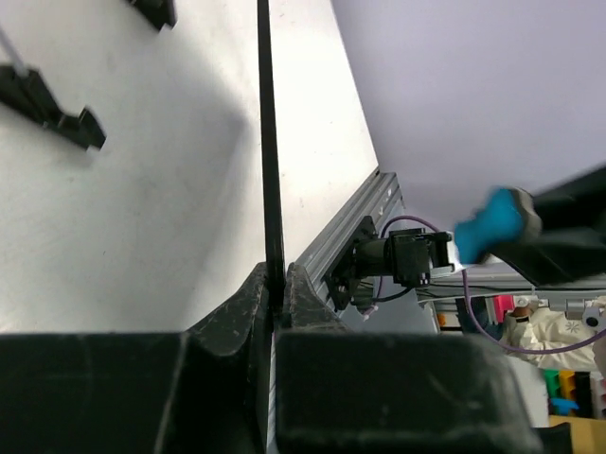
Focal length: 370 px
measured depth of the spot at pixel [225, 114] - 40.8 cm
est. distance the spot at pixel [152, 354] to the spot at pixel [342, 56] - 72.6 cm
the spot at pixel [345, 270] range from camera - 58.5 cm
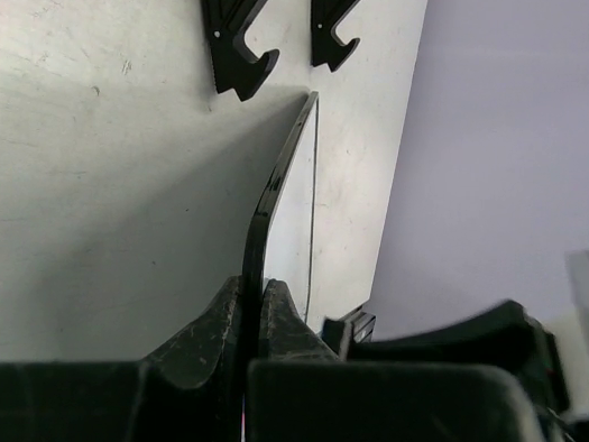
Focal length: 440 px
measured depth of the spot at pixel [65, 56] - 16.1 cm
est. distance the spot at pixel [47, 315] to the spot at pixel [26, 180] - 5.6 cm
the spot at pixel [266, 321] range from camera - 10.2 cm
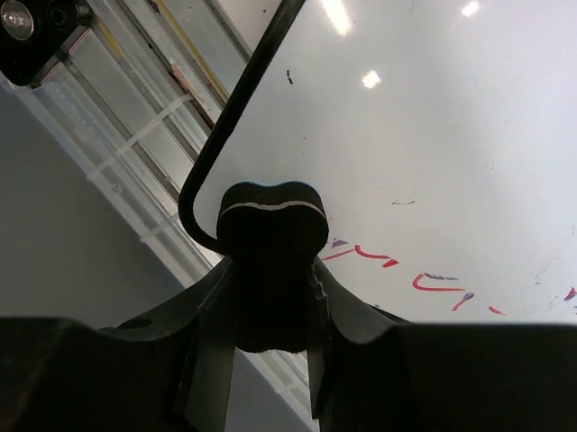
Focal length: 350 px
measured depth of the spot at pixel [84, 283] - 28.4 cm
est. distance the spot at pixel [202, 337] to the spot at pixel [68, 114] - 21.9 cm
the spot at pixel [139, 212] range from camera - 24.8 cm
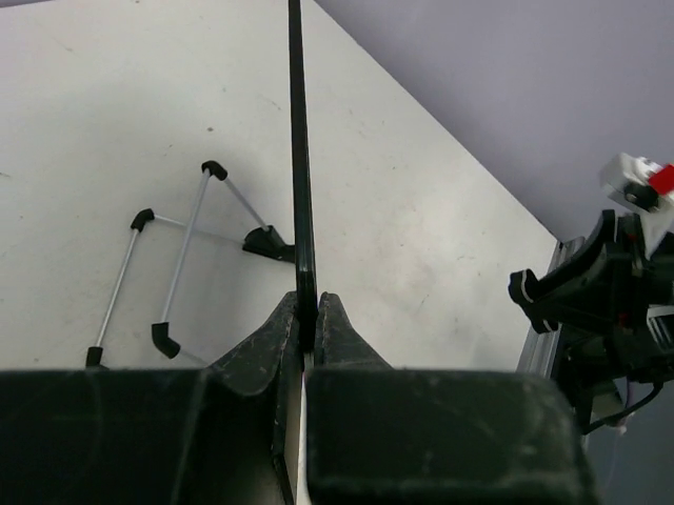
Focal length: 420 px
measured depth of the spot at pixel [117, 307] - 34.4 cm
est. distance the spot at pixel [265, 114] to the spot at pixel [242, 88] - 4.6 cm
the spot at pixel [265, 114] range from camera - 53.6 cm
